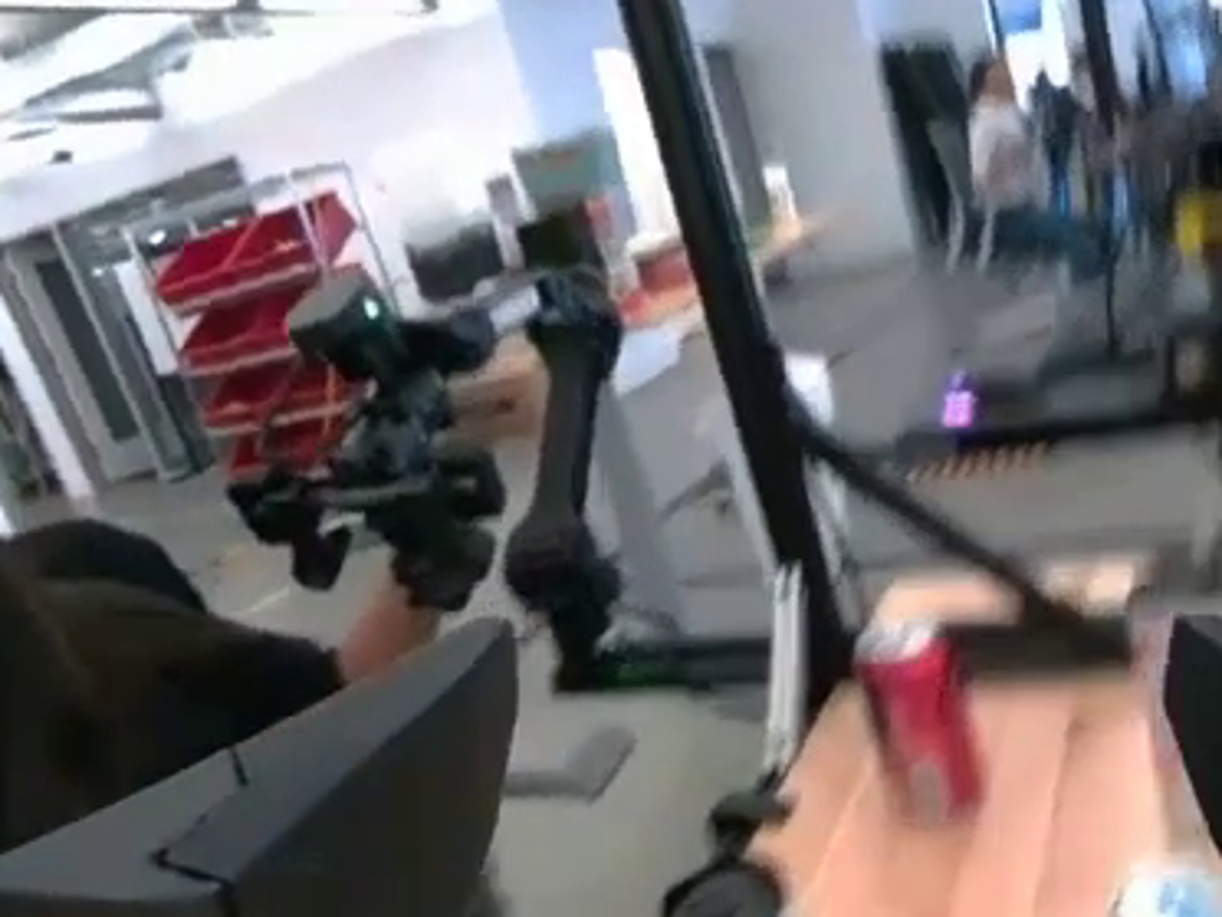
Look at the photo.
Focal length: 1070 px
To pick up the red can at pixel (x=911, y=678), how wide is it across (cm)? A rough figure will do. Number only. 6
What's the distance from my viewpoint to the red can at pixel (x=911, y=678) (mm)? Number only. 631
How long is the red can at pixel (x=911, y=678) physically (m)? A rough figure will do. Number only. 0.13
